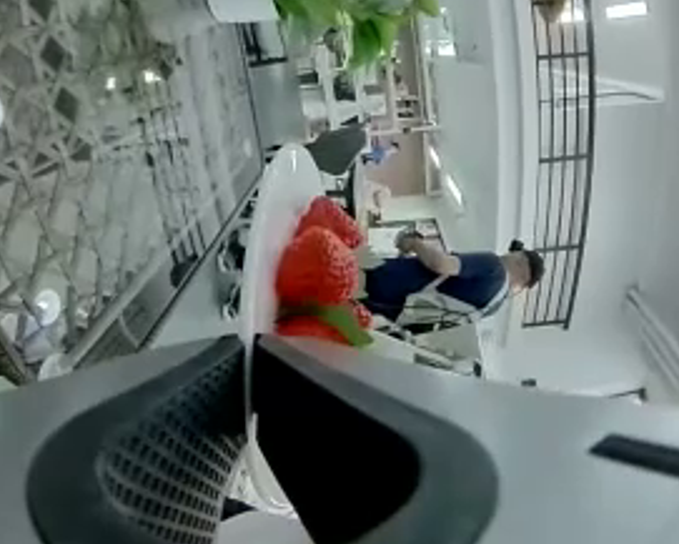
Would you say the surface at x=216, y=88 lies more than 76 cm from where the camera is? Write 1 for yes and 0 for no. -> 0
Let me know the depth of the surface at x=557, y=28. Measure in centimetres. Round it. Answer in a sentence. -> Relative to the camera, the surface at x=557, y=28 sits at a depth of 377 cm.
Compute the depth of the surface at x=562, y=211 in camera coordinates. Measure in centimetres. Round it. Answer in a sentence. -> Relative to the camera, the surface at x=562, y=211 sits at a depth of 483 cm.
